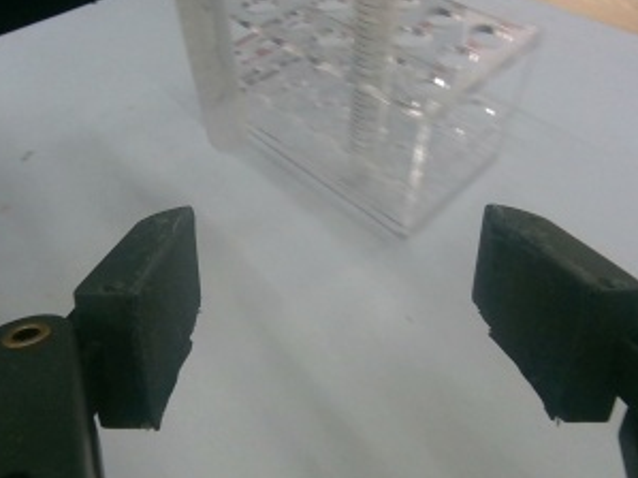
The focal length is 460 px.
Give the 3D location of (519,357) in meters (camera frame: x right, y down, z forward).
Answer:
(0.038, 0.022, 0.088)

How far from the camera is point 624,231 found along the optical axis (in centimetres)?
22.4

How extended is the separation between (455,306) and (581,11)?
32.7 centimetres

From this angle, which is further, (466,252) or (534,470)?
(466,252)

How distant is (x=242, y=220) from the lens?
23.2 cm

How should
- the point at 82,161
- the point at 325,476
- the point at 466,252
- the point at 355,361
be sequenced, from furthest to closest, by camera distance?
the point at 82,161
the point at 466,252
the point at 355,361
the point at 325,476

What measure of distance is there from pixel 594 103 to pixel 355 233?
0.584ft

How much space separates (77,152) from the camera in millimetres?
264

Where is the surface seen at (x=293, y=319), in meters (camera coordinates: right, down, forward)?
(-0.011, 0.034, 0.198)

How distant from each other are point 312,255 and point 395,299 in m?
0.044

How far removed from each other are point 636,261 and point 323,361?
0.492ft

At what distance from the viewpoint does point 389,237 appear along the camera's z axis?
224 mm

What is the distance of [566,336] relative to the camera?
0.076m

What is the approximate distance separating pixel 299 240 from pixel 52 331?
15.9cm

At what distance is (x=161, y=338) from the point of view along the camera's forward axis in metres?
0.079

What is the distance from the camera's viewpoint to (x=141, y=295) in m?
0.071

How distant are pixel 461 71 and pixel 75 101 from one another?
242mm

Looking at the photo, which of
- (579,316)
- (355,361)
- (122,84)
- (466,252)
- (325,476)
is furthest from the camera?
(122,84)

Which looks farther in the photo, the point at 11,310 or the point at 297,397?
the point at 11,310

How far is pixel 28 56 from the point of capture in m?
0.329

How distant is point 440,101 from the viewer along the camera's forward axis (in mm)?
174

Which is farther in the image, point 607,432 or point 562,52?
point 562,52

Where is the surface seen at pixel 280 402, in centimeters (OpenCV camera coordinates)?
(-1.5, 6.3, 17.6)
